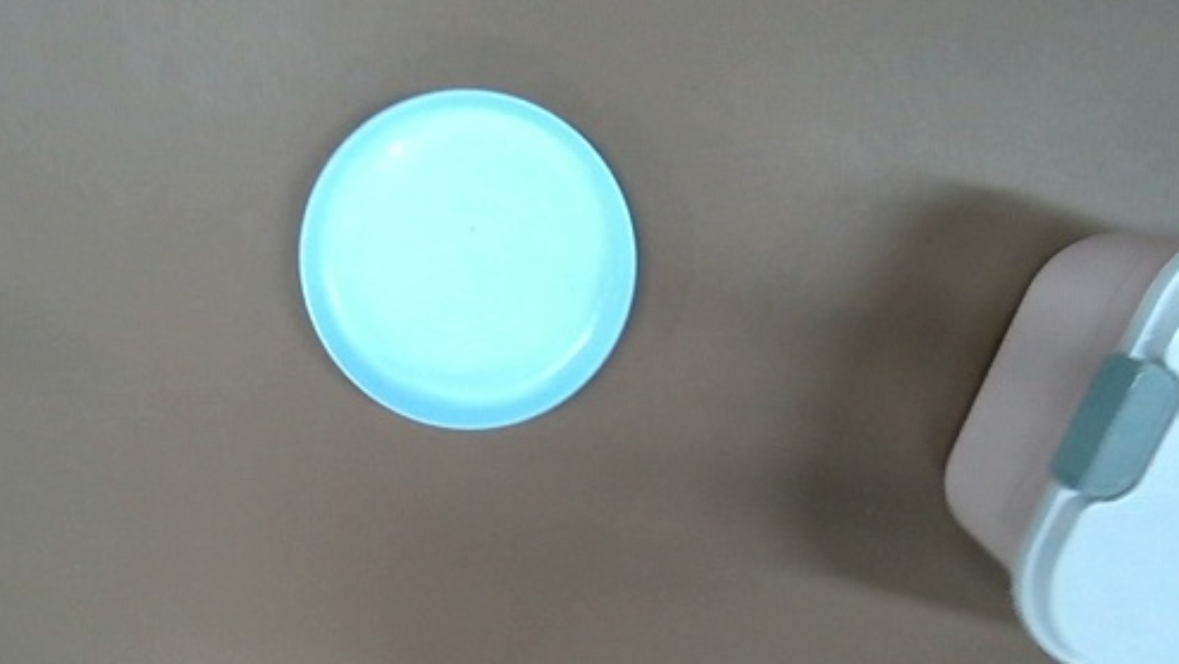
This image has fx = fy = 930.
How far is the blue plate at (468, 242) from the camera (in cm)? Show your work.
Physical span: about 18.5 cm
Edge pixels: (467, 91), (467, 428)
Span in pixels = 428 - 91 = 337 px
Depth = focal length * physical span / span in pixels = 930 * 18.5 / 337 = 51.1 cm
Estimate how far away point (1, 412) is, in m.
0.541
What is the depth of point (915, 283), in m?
0.547
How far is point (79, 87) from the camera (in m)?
0.489
